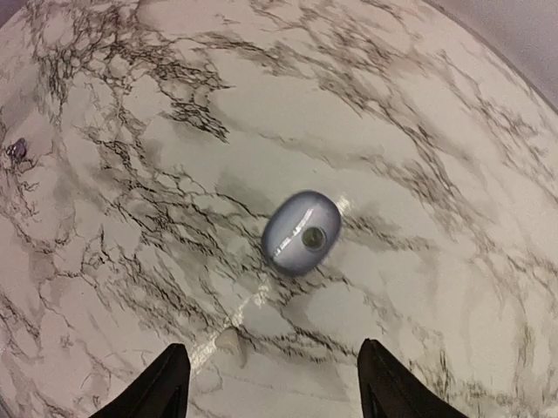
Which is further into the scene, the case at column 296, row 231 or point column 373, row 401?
My answer is the case at column 296, row 231.
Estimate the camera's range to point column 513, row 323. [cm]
Somewhere near 20.3 centimetres.
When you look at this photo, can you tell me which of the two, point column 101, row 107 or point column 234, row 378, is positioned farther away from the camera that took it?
Point column 101, row 107, by depth.
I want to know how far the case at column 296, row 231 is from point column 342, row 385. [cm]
Around 12.7 centimetres.
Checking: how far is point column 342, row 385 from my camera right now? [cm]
Approximately 20.0 centimetres.
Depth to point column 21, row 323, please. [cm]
21.4 centimetres from the camera.
